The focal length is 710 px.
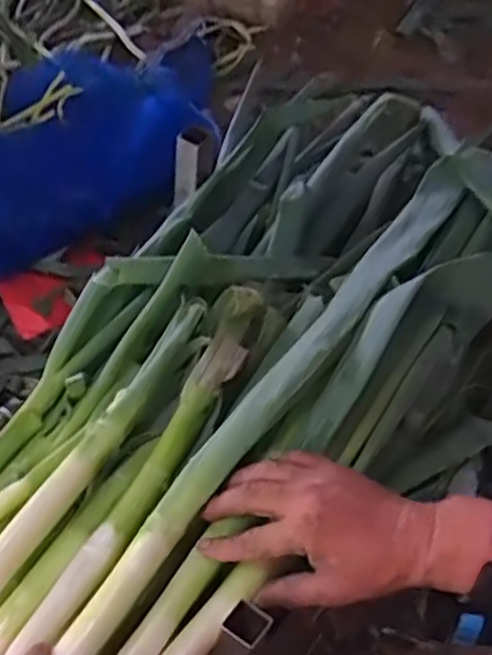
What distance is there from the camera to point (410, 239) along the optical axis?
0.61 metres

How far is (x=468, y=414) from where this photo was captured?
64.6 cm

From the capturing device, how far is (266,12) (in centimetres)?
211.2

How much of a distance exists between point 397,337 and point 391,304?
1.10 inches

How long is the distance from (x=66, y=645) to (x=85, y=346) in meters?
0.29

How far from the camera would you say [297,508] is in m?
0.45

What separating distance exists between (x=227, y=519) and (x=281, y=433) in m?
0.07

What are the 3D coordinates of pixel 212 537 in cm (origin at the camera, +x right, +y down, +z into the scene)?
(-2.1, 14.7, 48.1)

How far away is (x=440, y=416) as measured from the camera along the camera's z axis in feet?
1.99

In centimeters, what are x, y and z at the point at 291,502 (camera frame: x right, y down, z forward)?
(2.9, 11.4, 45.3)

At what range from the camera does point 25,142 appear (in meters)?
1.42

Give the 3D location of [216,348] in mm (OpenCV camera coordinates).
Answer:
(-24, 20, 561)

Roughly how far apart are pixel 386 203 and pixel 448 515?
1.440 ft

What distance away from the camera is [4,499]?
1.698ft

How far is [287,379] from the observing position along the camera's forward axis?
0.52 metres

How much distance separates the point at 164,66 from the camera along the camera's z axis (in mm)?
1857
